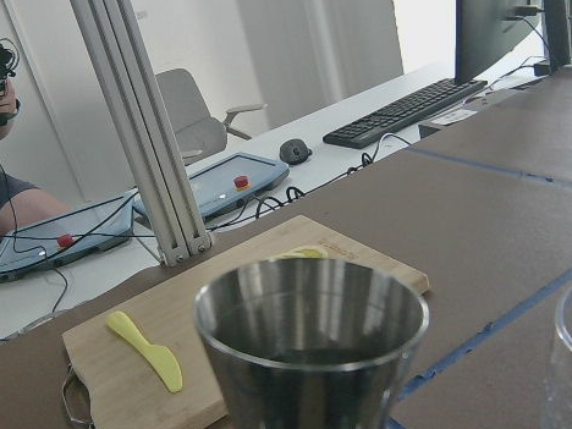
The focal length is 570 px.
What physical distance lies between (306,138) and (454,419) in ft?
3.572

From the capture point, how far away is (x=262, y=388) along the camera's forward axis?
0.524 feet

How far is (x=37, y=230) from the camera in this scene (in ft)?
3.993

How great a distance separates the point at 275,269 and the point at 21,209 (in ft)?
4.534

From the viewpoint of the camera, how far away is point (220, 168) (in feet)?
4.310

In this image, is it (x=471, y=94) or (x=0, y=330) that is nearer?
(x=0, y=330)

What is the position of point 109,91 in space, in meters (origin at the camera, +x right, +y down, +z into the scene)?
(-0.205, -0.143, 0.648)

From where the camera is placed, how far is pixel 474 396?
1.444 ft

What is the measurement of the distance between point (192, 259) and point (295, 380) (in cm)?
59.8

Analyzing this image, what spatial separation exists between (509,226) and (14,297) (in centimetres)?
84.7

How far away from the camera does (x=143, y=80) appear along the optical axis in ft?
2.176

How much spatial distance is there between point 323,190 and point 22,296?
23.12 inches

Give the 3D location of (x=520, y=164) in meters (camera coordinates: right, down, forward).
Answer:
(0.315, -0.068, 0.779)

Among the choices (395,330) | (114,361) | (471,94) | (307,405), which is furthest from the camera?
(471,94)

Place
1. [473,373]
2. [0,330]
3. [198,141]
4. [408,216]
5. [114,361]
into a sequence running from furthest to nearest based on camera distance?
[198,141] → [0,330] → [408,216] → [114,361] → [473,373]

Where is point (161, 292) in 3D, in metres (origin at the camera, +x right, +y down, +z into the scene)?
(-0.145, 0.091, 0.662)

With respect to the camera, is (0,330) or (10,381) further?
(0,330)

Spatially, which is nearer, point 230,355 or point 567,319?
point 230,355

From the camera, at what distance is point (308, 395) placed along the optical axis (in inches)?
6.18

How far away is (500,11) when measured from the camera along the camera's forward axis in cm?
113.8

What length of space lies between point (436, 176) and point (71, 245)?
0.705m

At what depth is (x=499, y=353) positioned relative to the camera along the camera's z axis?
18.61 inches

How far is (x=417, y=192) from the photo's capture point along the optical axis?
2.554ft
